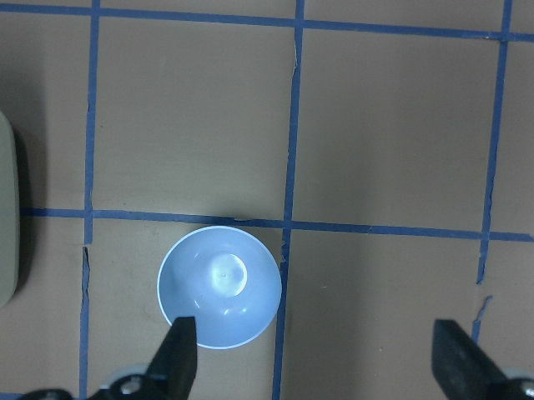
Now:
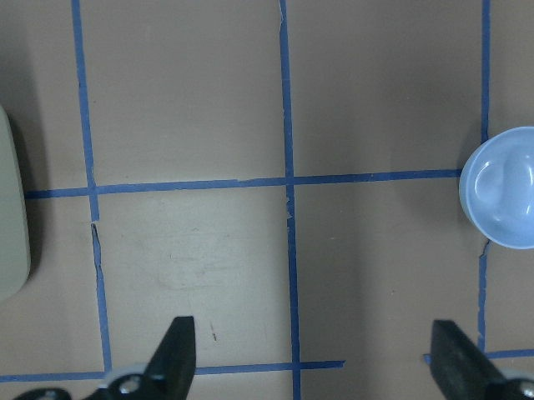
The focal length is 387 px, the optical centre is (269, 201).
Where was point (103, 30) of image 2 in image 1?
[117, 57]
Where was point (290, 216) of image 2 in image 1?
[284, 260]
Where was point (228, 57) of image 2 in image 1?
[238, 96]
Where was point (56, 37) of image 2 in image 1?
[71, 60]
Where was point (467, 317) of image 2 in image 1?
hidden
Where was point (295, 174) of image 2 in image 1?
[294, 219]
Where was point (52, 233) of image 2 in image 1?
[43, 252]
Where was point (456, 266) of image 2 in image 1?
hidden
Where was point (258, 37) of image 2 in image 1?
[270, 80]
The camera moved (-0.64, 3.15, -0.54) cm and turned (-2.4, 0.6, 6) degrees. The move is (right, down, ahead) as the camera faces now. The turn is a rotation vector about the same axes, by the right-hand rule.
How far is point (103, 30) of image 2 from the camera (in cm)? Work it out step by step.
Match in image 1: (117, 57)
Lens distortion: small
With the camera's turn undone = (117, 57) rotated by (2.4, -0.6, -6) degrees = (94, 55)
Disparity in y = 55 − 30 = 25 px
Pixels from centre = 55 − 201 = -146 px
Depth = (focal length × move down − pixels from centre × move ahead) ÷ disparity = (387 × 3.15 − (-146) × (-0.54)) ÷ 25 = (1219.05 − 78.84) ÷ 25 = 1140.21 ÷ 25 = 45.6 cm
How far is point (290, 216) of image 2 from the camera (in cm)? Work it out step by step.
Match in image 1: (284, 260)
Lens distortion: small
With the camera's turn undone = (284, 260) rotated by (2.4, -0.6, -6) degrees = (285, 242)
Disparity in y = 242 − 216 = 26 px
Pixels from centre = 242 − 201 = 41 px
Depth = (focal length × move down − pixels from centre × move ahead) ÷ disparity = (387 × 3.15 − 41 × (-0.54)) ÷ 26 = (1219.05 − (-22.14)) ÷ 26 = 1241.19 ÷ 26 = 47.7 cm
